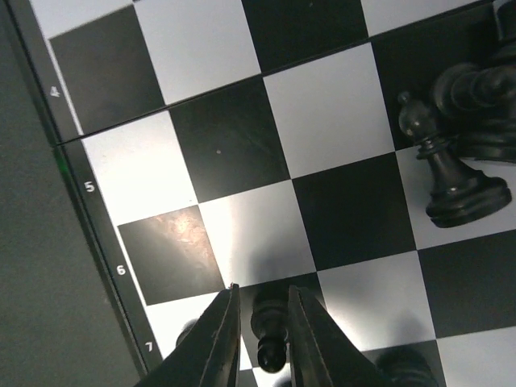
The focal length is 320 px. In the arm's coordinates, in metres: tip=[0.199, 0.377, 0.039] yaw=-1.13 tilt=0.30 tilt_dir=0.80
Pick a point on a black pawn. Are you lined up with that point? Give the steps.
Black pawn: pixel (269, 312)
Where the gripper would land: (267, 287)
Gap right in the picture ≈ 0.000 m
Gap up in the picture ≈ -0.009 m
Picture right, in the arm's axes = (cos(yaw), sin(yaw)) = (cos(-1.13), sin(-1.13)) = (0.427, -0.904)
Picture up, in the arm's axes = (-sin(yaw), cos(yaw)) = (0.904, 0.427)
Move = gap right · picture right + gap up · picture up = 0.000 · (0.427, -0.904) + (-0.009) · (0.904, 0.427) = (-0.008, -0.004) m
Target = tip + move = (0.199, 0.377) + (-0.008, -0.004) = (0.191, 0.373) m
Distance to move = √((-0.008)² + (-0.004)²) = 0.009 m
Lined up (within 0.02 m)? 0.009 < 0.02, so yes
